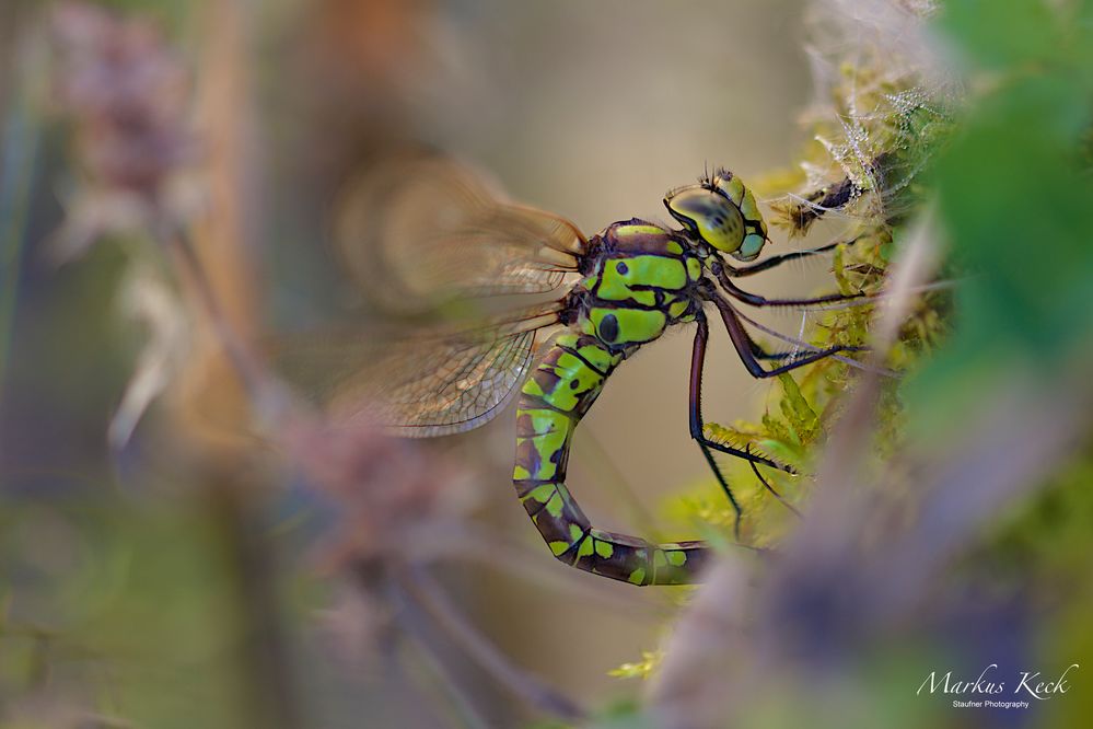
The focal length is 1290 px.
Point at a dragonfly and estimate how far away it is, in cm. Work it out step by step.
Location: (556, 335)
Edges: (346, 261), (858, 348)
Size in the image = √((858 - 346)² + (348 - 261)²) = 519 px
Actual size ≈ 6.3 cm
Depth = focal length · actual size / size in the image = 1290 · 6.3 / 519 = 15.7 cm
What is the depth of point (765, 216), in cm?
14.4
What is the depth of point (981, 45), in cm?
9.8
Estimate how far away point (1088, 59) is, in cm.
9.7
